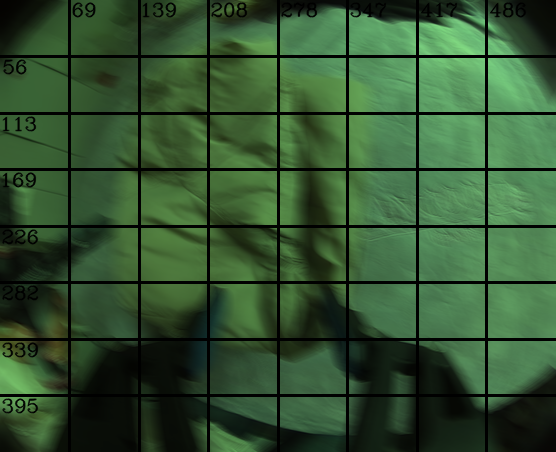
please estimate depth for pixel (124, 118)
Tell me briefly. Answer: It's roughly 49.8 centimetres from the lens.
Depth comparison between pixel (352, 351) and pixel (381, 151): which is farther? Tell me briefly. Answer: Pixel (381, 151) is the more distant one.
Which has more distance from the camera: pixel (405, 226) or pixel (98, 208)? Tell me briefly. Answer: Pixel (98, 208), it's more distant.
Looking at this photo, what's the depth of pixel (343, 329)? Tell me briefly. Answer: Around 8.0 centimetres.
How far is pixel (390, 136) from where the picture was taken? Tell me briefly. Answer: Somewhere near 18.8 centimetres.
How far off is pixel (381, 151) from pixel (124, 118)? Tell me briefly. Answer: Roughly 74.2 centimetres in a straight line.
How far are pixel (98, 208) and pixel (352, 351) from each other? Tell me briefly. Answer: Best guess: 66.0 centimetres.
